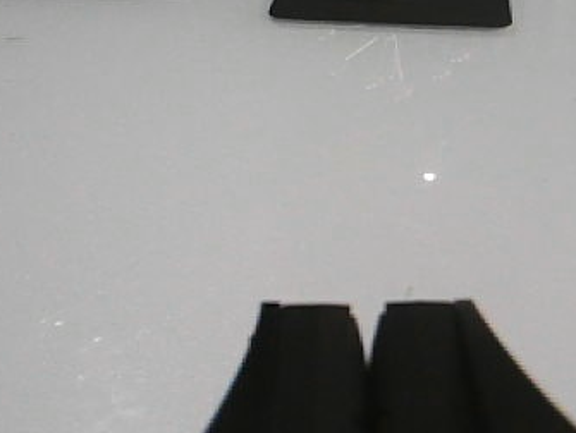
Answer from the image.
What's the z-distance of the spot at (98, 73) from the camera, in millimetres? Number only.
511
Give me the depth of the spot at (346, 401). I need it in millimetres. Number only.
95
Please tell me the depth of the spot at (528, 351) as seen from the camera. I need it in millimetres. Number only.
323
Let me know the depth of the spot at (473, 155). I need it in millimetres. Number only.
427
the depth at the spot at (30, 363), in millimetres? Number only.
332
